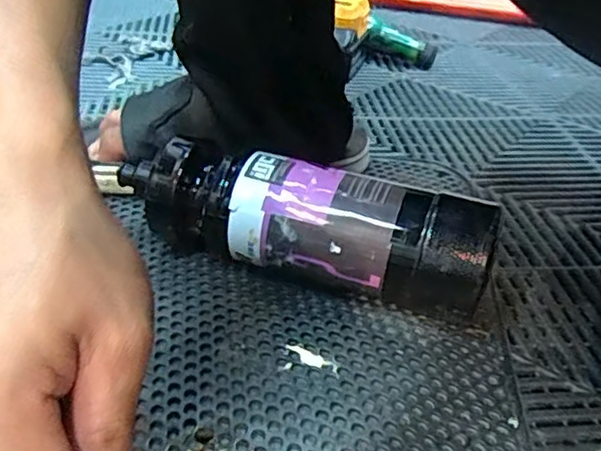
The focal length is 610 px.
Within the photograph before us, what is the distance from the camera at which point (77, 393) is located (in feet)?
0.659

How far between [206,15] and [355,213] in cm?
19.7

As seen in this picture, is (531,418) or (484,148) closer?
(531,418)

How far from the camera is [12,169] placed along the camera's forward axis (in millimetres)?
215

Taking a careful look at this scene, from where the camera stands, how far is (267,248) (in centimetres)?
41.3

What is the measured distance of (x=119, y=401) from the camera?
0.205 meters

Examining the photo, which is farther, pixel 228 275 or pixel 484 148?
pixel 484 148

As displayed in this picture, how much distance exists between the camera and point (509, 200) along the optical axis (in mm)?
575

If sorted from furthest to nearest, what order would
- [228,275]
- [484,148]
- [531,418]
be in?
[484,148]
[228,275]
[531,418]

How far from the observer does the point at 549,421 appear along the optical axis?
0.366 metres

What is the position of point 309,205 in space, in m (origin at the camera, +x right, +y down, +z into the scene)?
(0.006, -0.011, 0.400)

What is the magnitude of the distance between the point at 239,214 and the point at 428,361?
0.513ft

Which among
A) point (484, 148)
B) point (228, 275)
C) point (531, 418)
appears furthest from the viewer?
point (484, 148)

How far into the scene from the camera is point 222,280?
0.443 metres

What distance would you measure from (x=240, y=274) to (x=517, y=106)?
0.464m

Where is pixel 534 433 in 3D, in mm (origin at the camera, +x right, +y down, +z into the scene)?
(137, 123, 352)

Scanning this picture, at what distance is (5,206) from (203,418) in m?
0.180

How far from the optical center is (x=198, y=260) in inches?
17.85

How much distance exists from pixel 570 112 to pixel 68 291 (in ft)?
2.253

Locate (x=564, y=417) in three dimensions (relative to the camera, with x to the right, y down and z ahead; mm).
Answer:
(161, 119, 368)

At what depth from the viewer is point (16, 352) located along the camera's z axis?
18.3 cm
